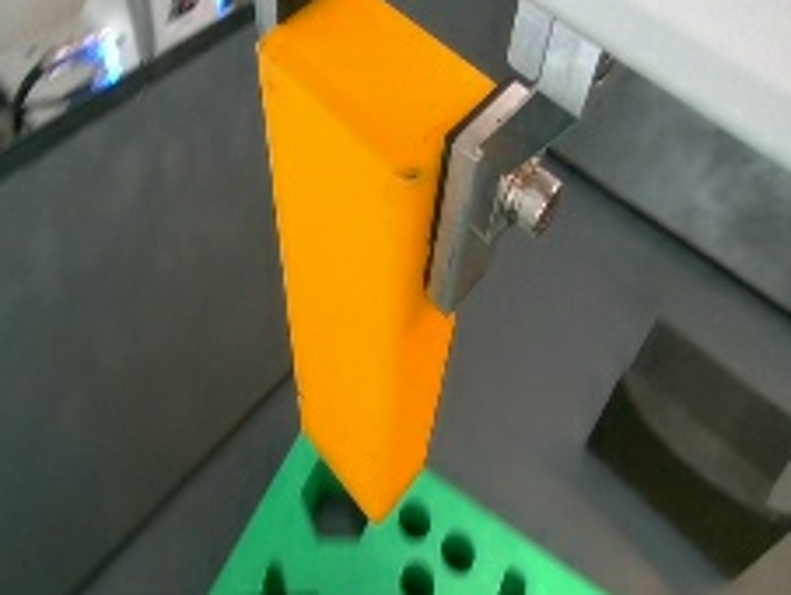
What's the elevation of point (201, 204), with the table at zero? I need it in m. 0.105
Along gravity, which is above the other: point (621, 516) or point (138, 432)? point (138, 432)
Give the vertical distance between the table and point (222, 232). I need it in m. 0.087
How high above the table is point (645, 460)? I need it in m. 0.032
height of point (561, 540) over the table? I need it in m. 0.000
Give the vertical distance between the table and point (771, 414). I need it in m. 0.033
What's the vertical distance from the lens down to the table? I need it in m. 0.400
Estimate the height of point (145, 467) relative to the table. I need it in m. 0.024
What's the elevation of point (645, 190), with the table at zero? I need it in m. 0.021
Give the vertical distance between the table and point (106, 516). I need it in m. 0.018
